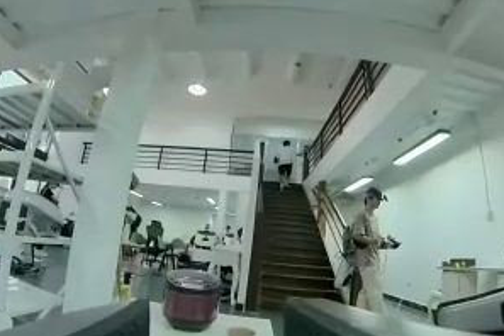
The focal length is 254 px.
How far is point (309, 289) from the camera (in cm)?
333.1
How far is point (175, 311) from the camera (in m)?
0.943
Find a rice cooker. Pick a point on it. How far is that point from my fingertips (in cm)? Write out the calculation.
Where the fingertips would meet: pixel (235, 297), depth ≈ 11.0 cm
Rice cooker: pixel (192, 301), depth ≈ 94.4 cm
Ahead = object depth - fingertip depth = 94.4 - 11.0 = 83.4 cm
Right of the fingertips ≈ -10.8 cm
Down from the fingertips ≈ 42.6 cm
Total distance = √(ahead² + right² + down²) = √(83.4² + (-10.8)² + 42.6²) = 94.3 cm
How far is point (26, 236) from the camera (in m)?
1.155
